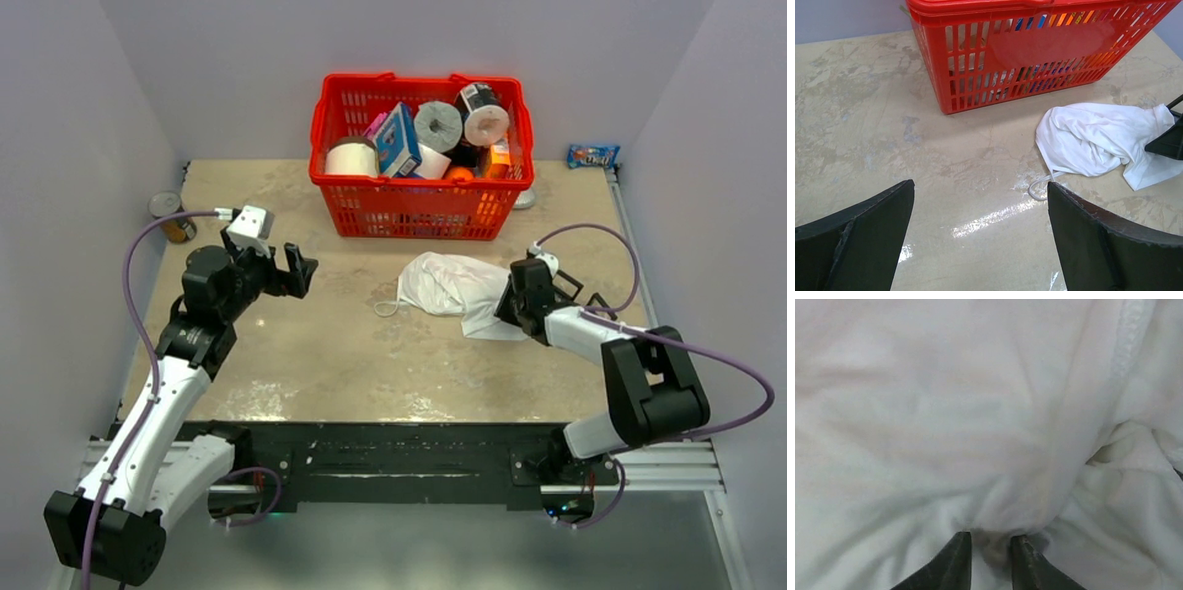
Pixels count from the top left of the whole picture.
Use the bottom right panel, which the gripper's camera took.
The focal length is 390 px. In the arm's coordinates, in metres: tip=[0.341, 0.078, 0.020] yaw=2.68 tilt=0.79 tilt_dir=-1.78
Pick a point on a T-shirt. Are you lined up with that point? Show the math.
T-shirt: at (868, 400)
Going straight down, the gripper lands at: (990, 540)
Error right in the picture ~ -0.038 m
Error up in the picture ~ 0.052 m
Picture right, in the arm's axes = (cos(yaw), sin(yaw)) = (cos(2.68), sin(2.68)) = (-0.895, 0.445)
Picture up, in the arm's axes = (-sin(yaw), cos(yaw)) = (-0.445, -0.895)
Move = error right * picture right + error up * picture up = -0.038 * (-0.895, 0.445) + 0.052 * (-0.445, -0.895) = (0.011, -0.063) m
New position = tip + move = (0.341, 0.078) + (0.011, -0.063) = (0.352, 0.015) m
Length of the move = sqrt(0.011**2 + (-0.063)**2) = 0.064 m
Lined up (within 0.02 m)? 0.064 >= 0.02, so no
